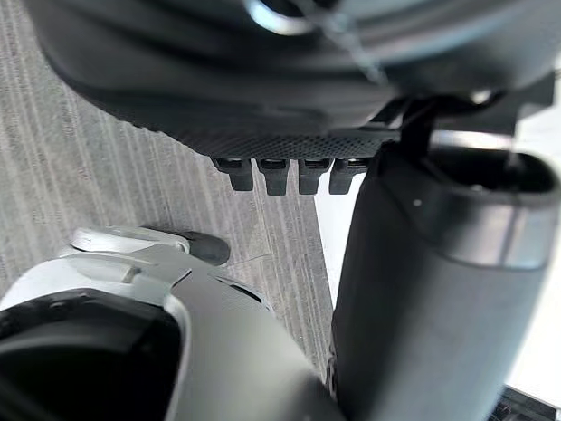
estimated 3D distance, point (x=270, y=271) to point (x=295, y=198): 203 mm
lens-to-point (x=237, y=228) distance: 662 mm
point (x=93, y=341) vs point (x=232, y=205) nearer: point (x=93, y=341)
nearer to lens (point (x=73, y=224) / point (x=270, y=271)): point (x=73, y=224)
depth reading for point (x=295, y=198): 726 mm
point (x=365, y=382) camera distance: 58 mm
